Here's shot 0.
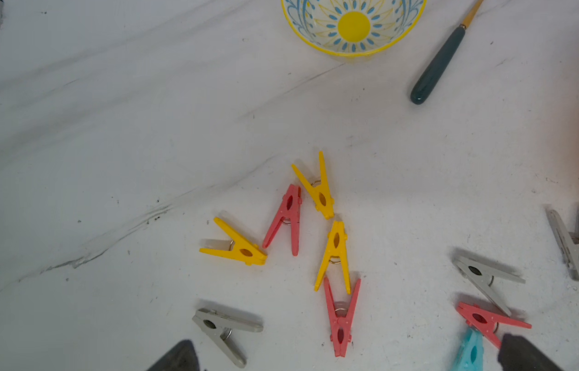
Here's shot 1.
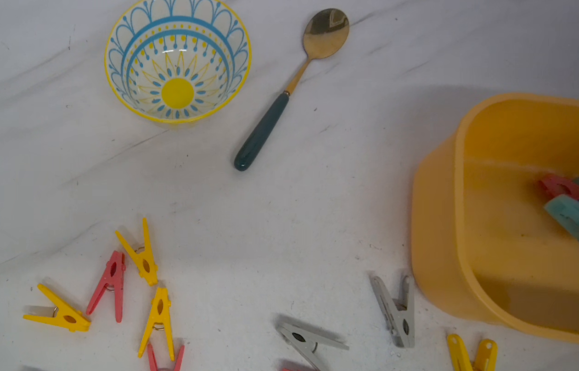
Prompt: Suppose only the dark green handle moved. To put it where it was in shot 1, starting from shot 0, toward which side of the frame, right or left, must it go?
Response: left

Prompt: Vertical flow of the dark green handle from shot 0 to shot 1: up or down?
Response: down

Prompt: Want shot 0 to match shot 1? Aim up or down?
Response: up

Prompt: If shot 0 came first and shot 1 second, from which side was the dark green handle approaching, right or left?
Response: right

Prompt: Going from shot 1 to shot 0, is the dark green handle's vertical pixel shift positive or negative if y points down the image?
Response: negative

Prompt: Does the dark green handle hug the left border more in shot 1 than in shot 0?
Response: yes

